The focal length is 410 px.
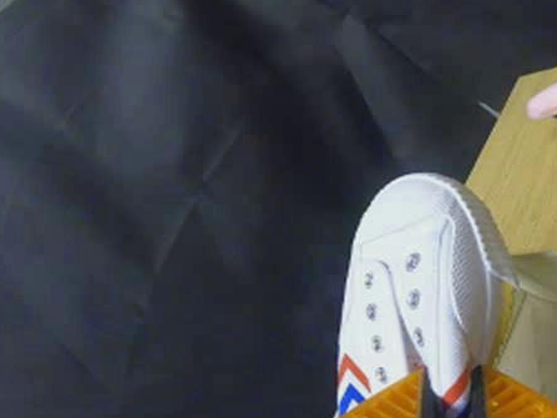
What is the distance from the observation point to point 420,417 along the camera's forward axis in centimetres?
9.3

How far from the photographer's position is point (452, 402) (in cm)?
10.6

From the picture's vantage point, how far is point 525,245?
0.334 meters

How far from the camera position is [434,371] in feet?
0.375

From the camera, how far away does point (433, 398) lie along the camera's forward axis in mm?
107

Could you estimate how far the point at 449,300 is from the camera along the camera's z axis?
117 mm

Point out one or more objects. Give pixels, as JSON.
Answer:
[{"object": "white shoe", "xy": [421, 291]}]
